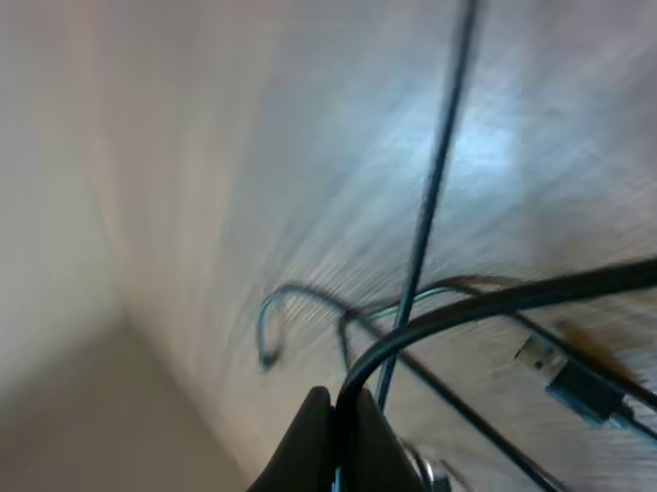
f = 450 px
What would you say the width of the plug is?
about 1.2 cm
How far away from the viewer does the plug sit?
about 12.9 cm
